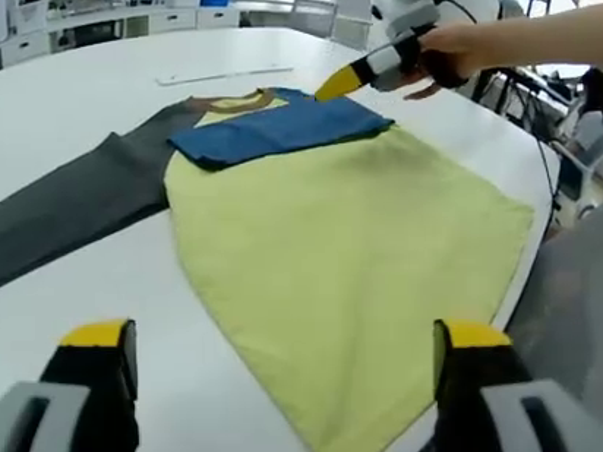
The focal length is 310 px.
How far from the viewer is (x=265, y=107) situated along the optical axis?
0.420 metres

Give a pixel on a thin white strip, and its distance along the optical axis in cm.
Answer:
[217,75], 52.4 cm

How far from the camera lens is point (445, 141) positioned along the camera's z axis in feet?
1.493

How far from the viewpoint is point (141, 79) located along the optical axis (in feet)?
1.567

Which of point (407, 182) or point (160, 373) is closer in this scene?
point (160, 373)

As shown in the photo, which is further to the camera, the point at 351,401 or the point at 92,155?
the point at 92,155

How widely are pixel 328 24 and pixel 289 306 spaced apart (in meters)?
2.938

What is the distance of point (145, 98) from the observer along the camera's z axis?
1.345 ft

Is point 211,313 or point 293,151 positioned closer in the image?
point 211,313

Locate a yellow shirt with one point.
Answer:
[349, 247]

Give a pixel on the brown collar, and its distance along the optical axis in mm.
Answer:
(239,104), 413 mm

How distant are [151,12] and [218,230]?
2421 millimetres

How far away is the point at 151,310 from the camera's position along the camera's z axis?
0.177 meters

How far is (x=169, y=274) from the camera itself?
201 millimetres

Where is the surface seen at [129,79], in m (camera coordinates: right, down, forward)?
(-0.325, -0.272, 0.472)

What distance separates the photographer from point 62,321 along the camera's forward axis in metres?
0.152

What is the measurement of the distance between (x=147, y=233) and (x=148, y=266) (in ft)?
0.116

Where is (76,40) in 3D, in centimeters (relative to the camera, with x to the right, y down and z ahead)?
(-217.1, -175.3, 198.5)

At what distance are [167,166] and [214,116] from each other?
130 millimetres

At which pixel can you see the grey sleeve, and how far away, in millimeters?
(19, 231), 187 millimeters

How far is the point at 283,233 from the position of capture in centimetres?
24.6
